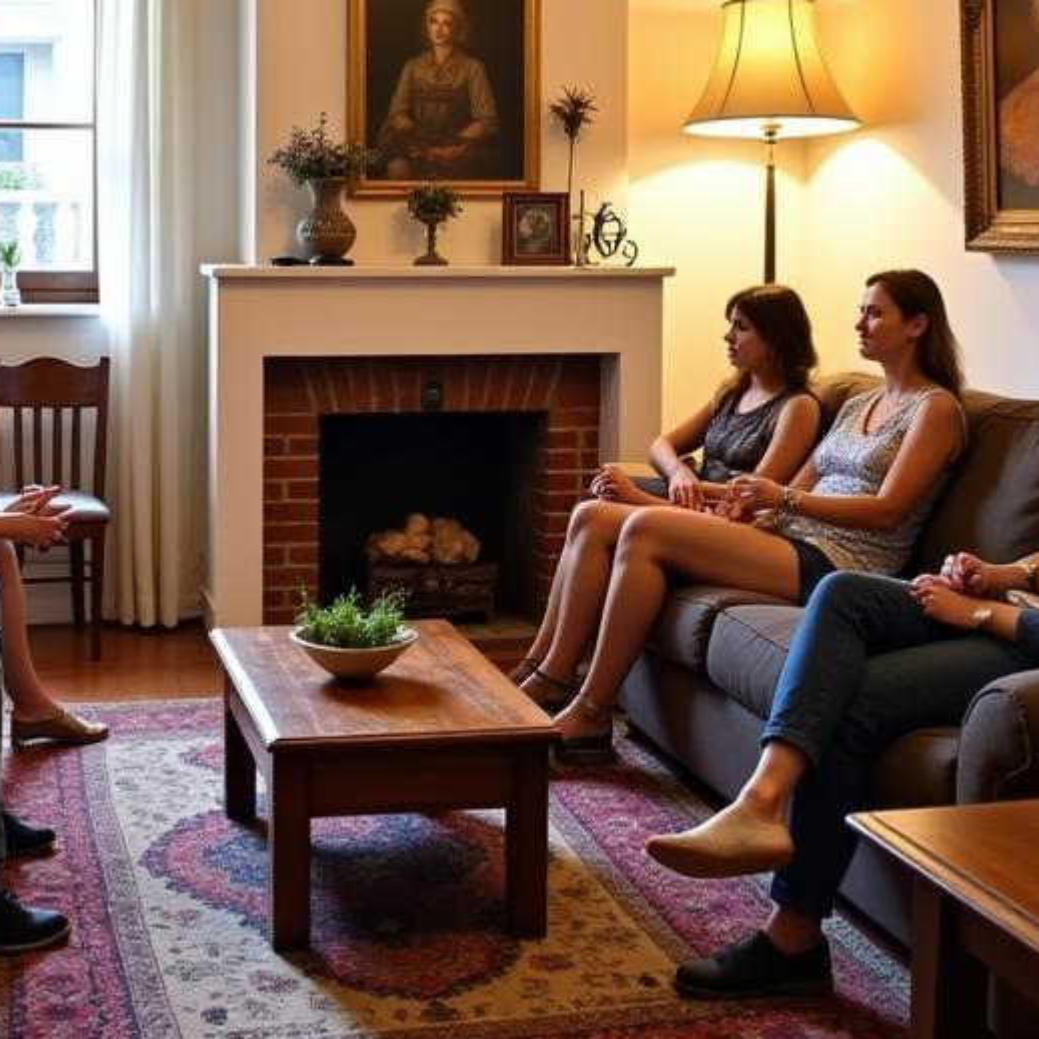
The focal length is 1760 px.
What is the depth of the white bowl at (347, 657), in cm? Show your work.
Endpoints: (293, 640), (417, 637)
Physical size ≈ 22.3 cm
Size in the image = √((417 - 293)² + (640 - 637)²) = 124 px
Depth = focal length · physical size / size in the image = 1760 · 22.3 / 124 = 316.5 cm
